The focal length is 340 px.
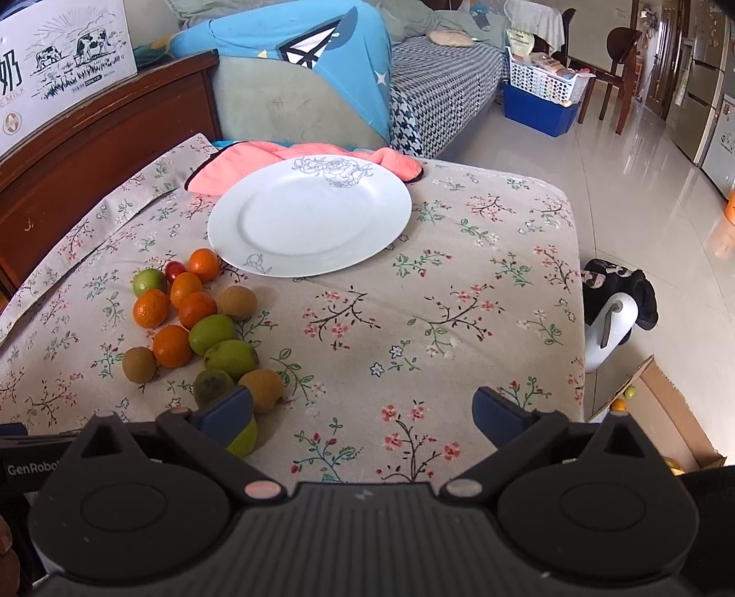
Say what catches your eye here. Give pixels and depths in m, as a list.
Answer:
- white plate (310,221): 0.329 m

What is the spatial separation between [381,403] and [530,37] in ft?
5.863

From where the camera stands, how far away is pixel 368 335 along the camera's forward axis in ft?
0.799

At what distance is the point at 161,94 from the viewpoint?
38.5cm

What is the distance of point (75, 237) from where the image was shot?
1.045 ft

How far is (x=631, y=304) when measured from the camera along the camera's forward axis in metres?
0.440

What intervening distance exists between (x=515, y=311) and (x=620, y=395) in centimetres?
47.4

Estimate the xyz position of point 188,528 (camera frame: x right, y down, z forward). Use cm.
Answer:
(-2.8, 3.6, 4.2)

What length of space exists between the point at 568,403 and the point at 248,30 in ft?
2.036

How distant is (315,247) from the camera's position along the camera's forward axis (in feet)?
0.993

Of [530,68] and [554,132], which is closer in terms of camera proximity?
[530,68]

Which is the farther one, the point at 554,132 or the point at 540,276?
the point at 554,132

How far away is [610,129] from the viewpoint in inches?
65.35

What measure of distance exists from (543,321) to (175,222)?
15.78 inches

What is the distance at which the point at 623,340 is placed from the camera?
57.1 cm

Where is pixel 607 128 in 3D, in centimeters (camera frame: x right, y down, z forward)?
(169.5, -124.7, 166.3)

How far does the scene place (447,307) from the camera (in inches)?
10.24

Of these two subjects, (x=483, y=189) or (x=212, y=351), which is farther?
(x=483, y=189)
